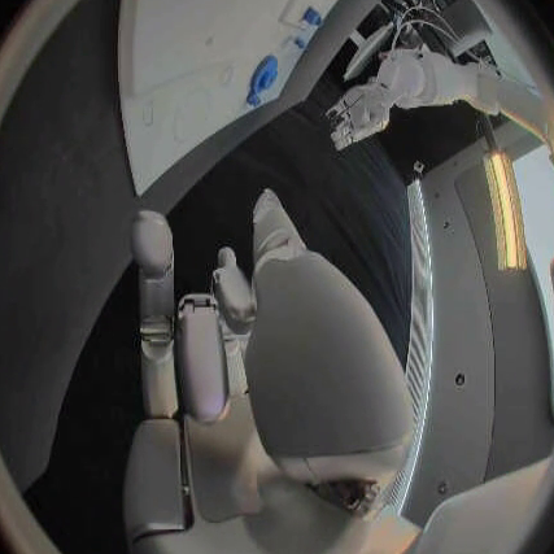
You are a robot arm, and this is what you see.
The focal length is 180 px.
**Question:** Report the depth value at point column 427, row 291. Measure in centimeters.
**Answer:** 153.3 cm

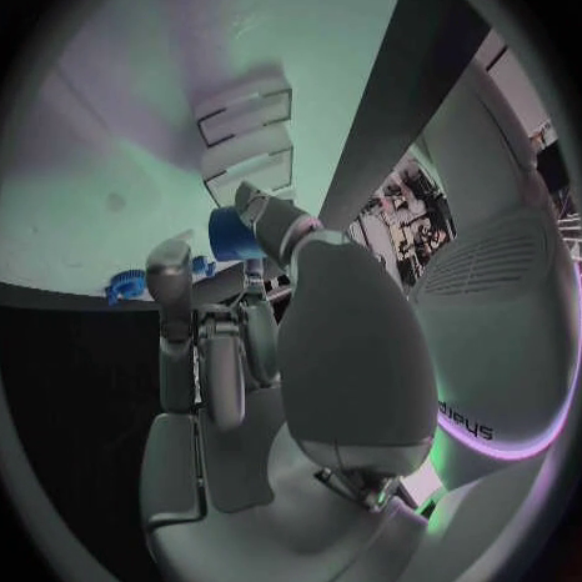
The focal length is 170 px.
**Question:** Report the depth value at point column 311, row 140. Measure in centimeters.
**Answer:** 12.5 cm

